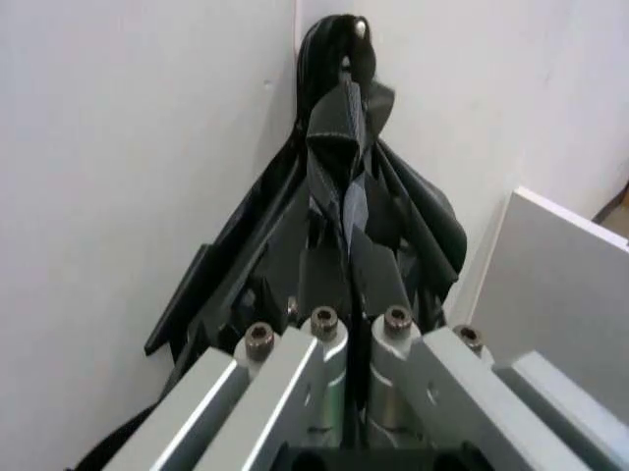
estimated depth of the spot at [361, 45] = 21.5 centimetres
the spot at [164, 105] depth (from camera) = 19.0 centimetres
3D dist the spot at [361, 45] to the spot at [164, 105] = 13.0 centimetres
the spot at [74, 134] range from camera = 16.8 centimetres
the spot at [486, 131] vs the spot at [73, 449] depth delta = 20.6 centimetres
